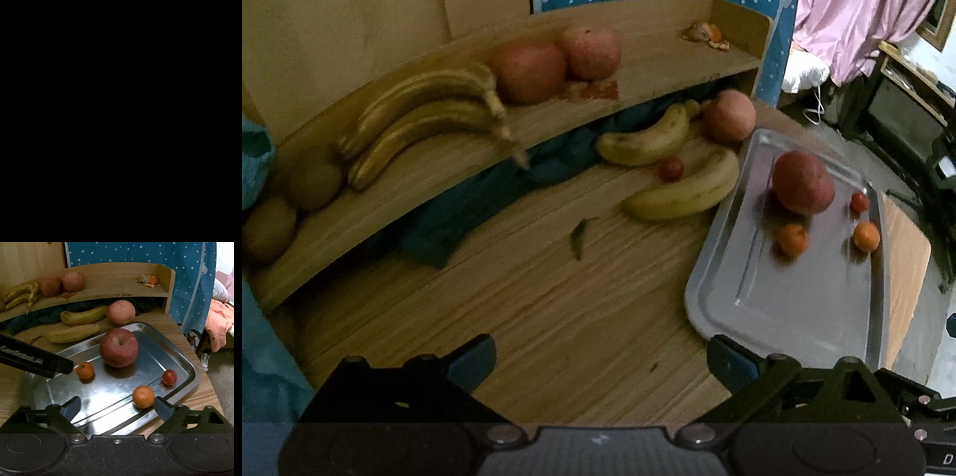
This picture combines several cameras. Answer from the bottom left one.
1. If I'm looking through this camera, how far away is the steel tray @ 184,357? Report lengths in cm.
approx. 23.4cm
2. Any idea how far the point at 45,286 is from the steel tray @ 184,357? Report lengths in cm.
approx. 39.5cm
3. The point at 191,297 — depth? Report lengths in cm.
approx. 38.5cm
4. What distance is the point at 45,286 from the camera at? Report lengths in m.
approx. 0.301m
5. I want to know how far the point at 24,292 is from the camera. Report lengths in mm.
approx. 321mm
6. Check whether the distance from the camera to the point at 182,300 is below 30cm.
no
